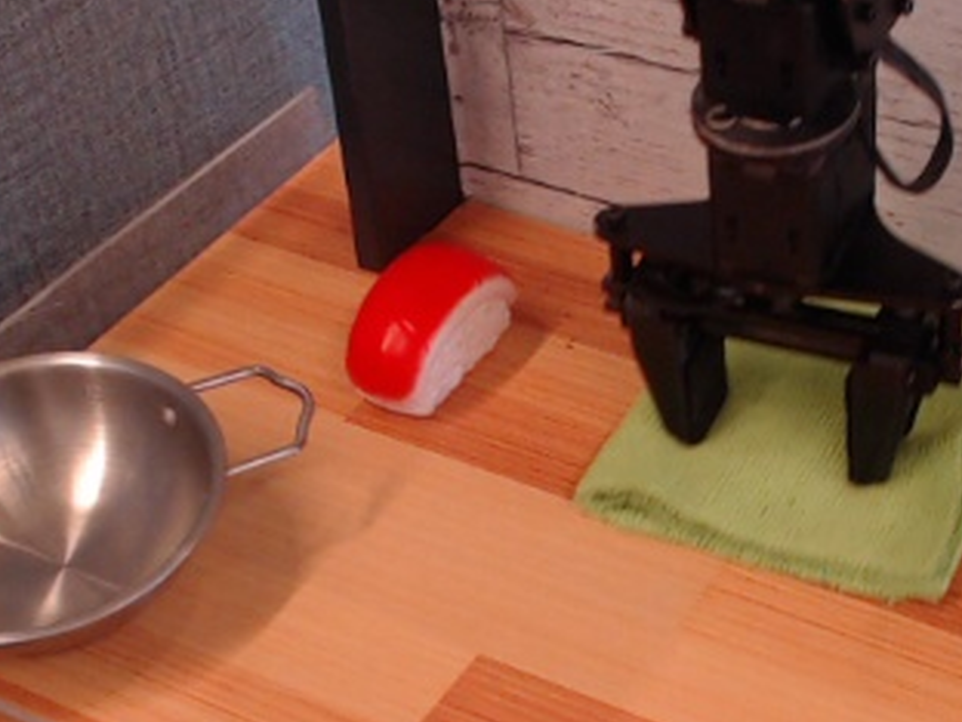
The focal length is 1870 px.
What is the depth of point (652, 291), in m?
0.492
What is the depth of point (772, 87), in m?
0.428
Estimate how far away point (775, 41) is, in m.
0.419
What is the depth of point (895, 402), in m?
0.474
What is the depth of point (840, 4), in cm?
41.0
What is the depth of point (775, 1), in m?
0.412
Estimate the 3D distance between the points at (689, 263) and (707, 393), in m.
0.053
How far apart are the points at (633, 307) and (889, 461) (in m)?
0.078
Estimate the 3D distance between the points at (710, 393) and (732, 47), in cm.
12.0
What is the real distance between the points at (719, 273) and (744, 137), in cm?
4.5
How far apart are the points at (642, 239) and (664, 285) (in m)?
0.013
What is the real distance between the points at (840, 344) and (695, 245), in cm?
4.5
